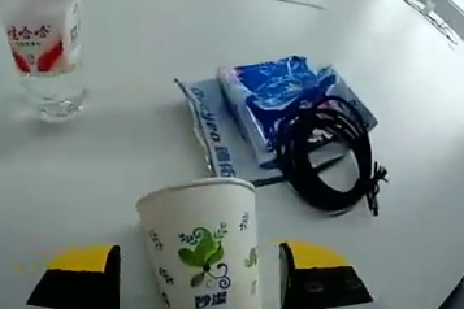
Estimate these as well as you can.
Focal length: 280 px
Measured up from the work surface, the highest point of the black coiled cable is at three centimetres.
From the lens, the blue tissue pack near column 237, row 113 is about twenty-four centimetres away.
